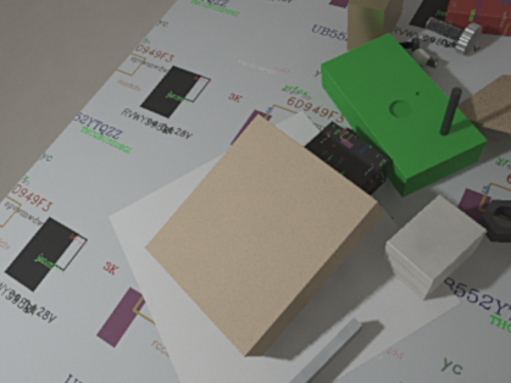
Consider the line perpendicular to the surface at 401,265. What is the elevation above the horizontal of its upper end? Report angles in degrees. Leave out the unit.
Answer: 0
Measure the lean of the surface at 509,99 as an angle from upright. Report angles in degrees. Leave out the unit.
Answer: 58
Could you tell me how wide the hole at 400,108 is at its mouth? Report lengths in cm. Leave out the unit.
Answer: 2.6
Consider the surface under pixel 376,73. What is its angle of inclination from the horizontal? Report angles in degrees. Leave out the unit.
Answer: 0
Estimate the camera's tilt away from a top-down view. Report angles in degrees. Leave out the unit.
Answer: 31
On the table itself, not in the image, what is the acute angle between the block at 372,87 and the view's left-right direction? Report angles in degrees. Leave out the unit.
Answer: 66
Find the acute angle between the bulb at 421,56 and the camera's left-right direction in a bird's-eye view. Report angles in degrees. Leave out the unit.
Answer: 41
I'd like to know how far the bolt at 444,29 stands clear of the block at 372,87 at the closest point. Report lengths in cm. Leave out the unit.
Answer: 5.8
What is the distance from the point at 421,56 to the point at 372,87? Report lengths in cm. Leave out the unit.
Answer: 9.6
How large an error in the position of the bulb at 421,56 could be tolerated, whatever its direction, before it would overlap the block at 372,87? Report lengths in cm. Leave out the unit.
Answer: 1.8
